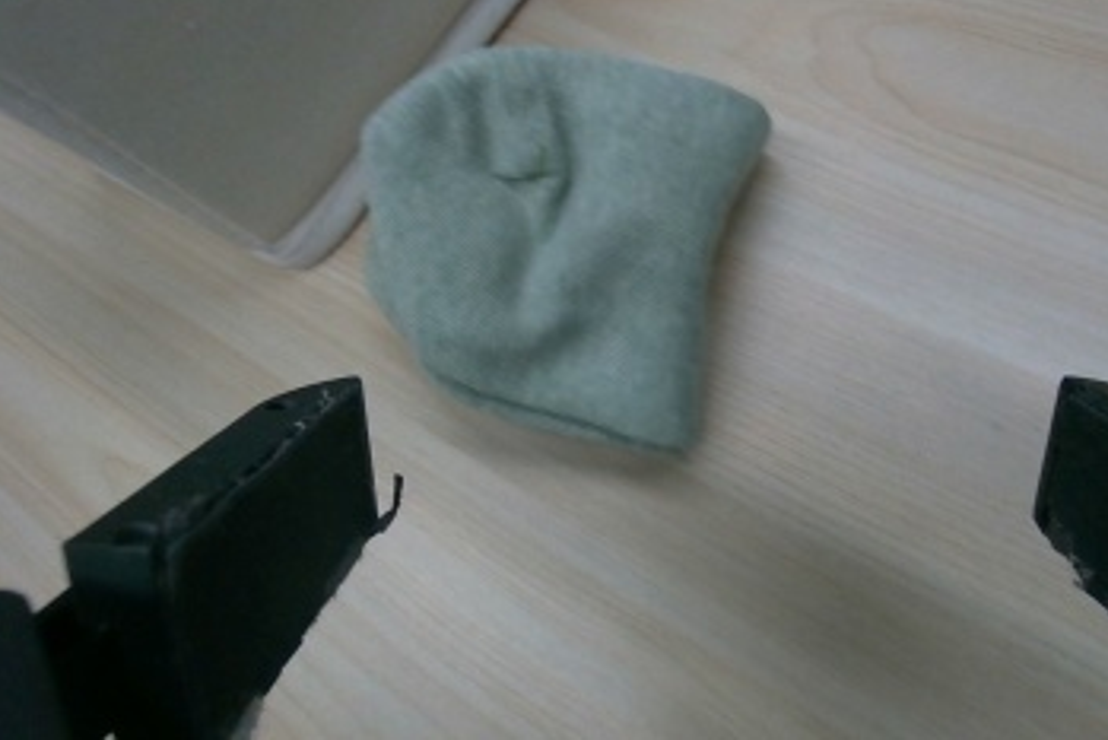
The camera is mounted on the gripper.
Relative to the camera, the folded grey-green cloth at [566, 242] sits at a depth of 14.1 centimetres.
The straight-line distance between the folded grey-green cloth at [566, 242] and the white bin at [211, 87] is 8.5 centimetres.
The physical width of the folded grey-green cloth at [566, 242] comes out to 7.2 centimetres.
